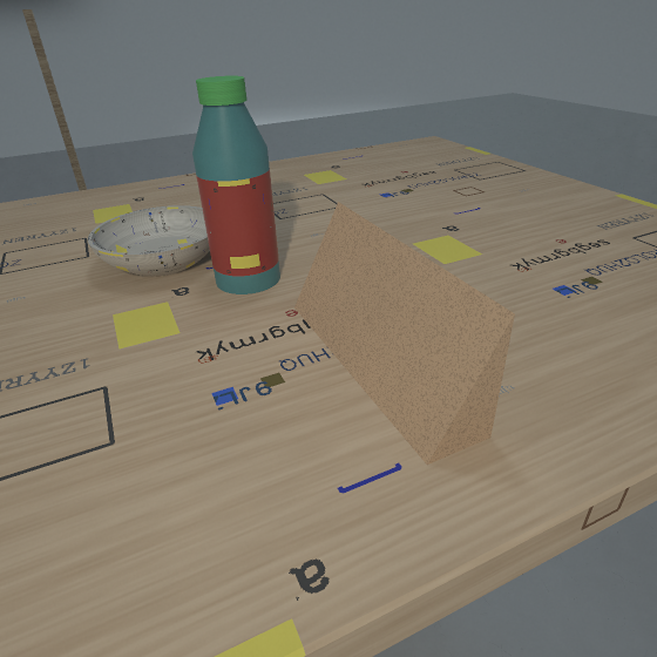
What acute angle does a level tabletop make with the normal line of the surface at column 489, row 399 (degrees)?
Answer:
0 degrees
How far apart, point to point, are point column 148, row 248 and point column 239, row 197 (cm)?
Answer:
14cm
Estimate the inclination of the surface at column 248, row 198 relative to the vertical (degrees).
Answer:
0 degrees
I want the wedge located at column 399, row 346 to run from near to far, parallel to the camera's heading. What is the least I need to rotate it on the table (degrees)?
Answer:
24 degrees
